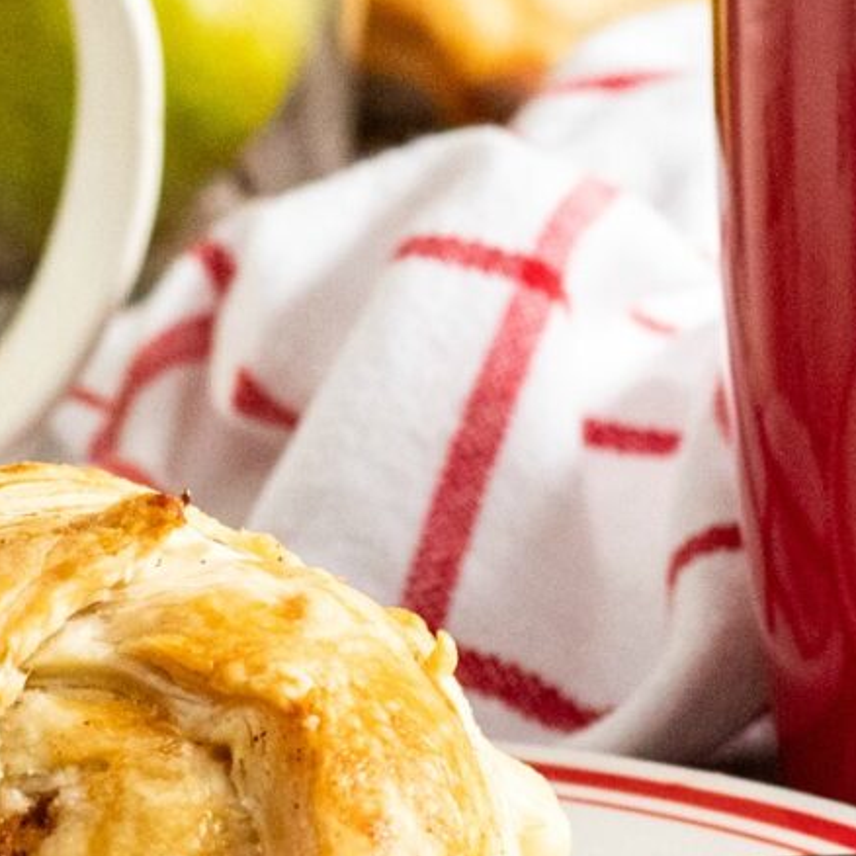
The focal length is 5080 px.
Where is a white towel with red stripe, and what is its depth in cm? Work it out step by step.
Location: (481, 397)
Edges: (290, 194), (765, 698)
Apparent size = √((765 - 290)² + (698 - 194)²) = 693 px
Physical size ≈ 9.5 cm
Distance from the camera = focal length · physical size / apparent size = 5080 · 9.5 / 693 = 69.6 cm
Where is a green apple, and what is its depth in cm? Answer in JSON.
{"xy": [202, 10], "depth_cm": 76.3}
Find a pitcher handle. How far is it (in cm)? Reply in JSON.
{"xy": [96, 139], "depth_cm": 67.9}
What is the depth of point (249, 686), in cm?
50.9
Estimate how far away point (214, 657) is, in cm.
51.2
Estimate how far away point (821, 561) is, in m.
0.609
